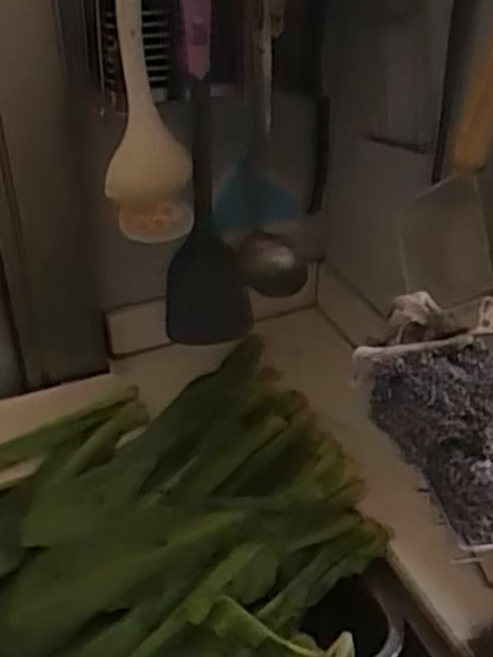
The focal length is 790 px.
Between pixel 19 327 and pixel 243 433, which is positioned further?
pixel 19 327

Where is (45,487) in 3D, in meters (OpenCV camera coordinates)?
(-0.182, 0.145, 0.726)

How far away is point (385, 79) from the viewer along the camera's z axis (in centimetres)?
76.0

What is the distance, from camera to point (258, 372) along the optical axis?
0.85 m

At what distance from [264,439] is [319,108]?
0.31m

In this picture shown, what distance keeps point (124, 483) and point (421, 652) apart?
1.005 ft

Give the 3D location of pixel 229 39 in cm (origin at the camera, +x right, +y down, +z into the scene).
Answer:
(-1.4, -24.4, 67.1)

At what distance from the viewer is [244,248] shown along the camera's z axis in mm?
779

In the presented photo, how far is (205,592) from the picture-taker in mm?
681

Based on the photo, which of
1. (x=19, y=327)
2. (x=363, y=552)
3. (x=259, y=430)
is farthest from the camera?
(x=19, y=327)

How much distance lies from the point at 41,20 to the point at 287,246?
0.31 meters

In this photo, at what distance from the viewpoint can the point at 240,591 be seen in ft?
2.25

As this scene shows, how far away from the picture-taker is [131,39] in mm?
635

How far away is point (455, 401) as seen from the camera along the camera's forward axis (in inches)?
15.26

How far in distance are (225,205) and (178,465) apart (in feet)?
0.85

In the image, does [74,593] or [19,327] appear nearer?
[74,593]

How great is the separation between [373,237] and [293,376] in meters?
0.18

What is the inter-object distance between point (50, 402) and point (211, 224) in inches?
9.85

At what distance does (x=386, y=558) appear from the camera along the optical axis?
66.7cm

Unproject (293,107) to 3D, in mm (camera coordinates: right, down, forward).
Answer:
(45, -208, 742)

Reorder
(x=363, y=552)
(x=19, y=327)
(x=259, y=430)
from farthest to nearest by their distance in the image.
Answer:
(x=19, y=327) > (x=259, y=430) > (x=363, y=552)

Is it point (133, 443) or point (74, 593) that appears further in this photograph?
point (133, 443)

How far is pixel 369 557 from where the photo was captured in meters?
0.67
